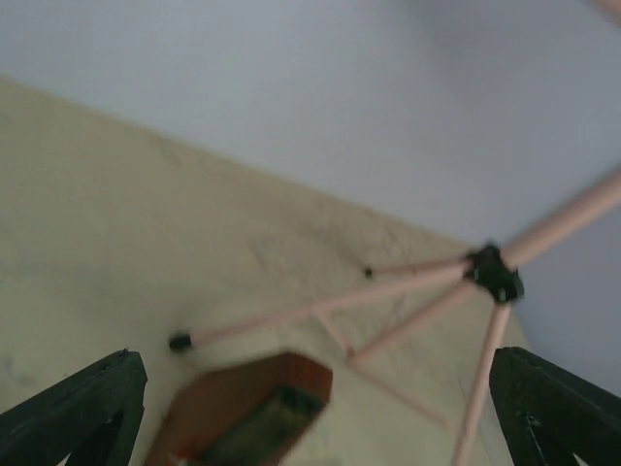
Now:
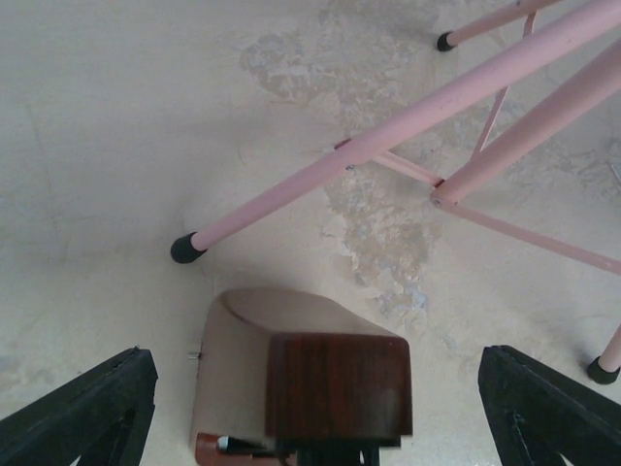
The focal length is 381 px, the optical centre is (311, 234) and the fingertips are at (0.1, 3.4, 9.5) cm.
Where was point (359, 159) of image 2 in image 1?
[304, 316]
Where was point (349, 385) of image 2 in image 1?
[311, 375]
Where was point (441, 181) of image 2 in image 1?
[352, 351]
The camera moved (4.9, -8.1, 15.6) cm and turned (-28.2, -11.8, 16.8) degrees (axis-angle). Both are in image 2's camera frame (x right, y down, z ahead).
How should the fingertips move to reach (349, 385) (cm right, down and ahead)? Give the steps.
In image 1: (311, 375)
Lens distortion: small
Without the rotation = (311, 375) rotated by (28.2, 11.8, -16.8) degrees = (402, 167)
Disparity in y = 167 - 385 = -218 px
Pixels from centre = 167 - 234 = -67 px
Depth = (focal length · move down - pixels from centre · move ahead) / disparity = (381 · (-8.1) - (-67) · 15.6) / (-218) = (-3086.1 - (-1045.2)) / (-218) = -2040.9 / (-218) = 9.4 cm
Right of the camera = (x - centre x) · depth / focal length = (349 - 311) · 9.4 / 381 = 0.9 cm
Down from the camera = (y - centre y) · depth / focal length = (385 - 234) · 9.4 / 381 = 3.7 cm
Offset = (right, down, depth) - fingertips = (0.9, 3.7, 9.4) - (0.1, 3.4, 9.5) = (0.8, 0.3, -0.1) cm
If I closed now, would that point be between the fingertips? yes
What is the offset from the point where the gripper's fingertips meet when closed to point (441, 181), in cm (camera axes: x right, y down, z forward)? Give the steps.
In image 1: (352, 351)
Lens distortion: small
Without the rotation = (352, 351) rotated by (28.2, 11.8, -16.8) degrees = (439, 132)
Disparity in y = 132 - 181 = -49 px
Pixels from centre = 132 - 234 = -102 px
Depth = (focal length · move down - pixels from centre · move ahead) / disparity = (381 · (-8.1) - (-102) · 15.6) / (-49) = (-3086.1 - (-1591.2)) / (-49) = -1494.9 / (-49) = 30.5 cm
Right of the camera = (x - centre x) · depth / focal length = (441 - 311) · 30.5 / 381 = 10.4 cm
Down from the camera = (y - centre y) · depth / focal length = (181 - 234) · 30.5 / 381 = -4.2 cm
Offset = (right, down, depth) - fingertips = (10.4, -4.2, 30.5) - (0.1, 3.4, 9.5) = (10.3, -7.6, 21.0) cm
If I closed now, would that point be between the fingertips? no
